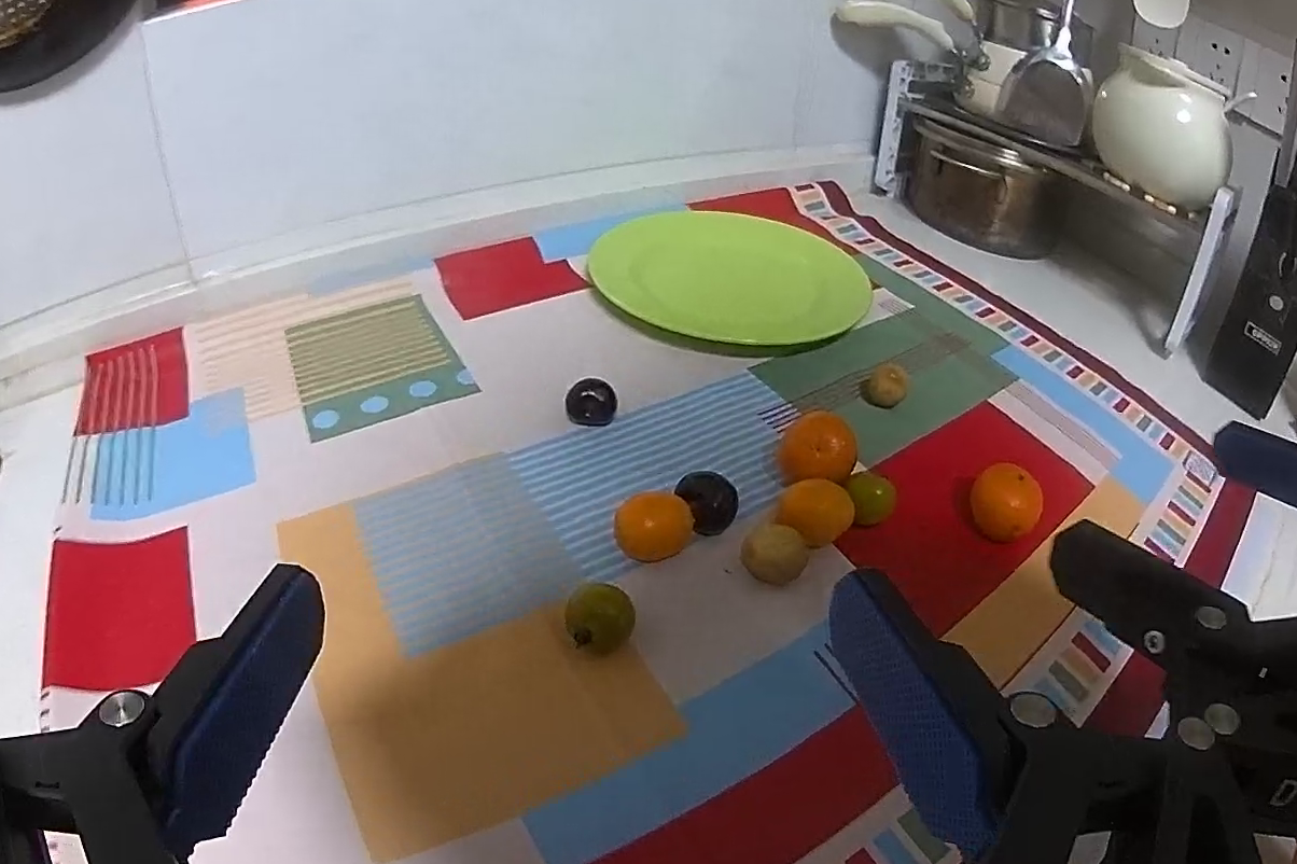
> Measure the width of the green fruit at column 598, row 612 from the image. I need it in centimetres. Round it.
I'd say 3 cm.
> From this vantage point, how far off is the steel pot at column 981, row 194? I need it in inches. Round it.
It's roughly 22 in from the lens.
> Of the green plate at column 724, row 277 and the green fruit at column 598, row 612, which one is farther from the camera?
The green plate is farther.
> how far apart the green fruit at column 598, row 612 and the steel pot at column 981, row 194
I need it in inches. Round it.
~23 in
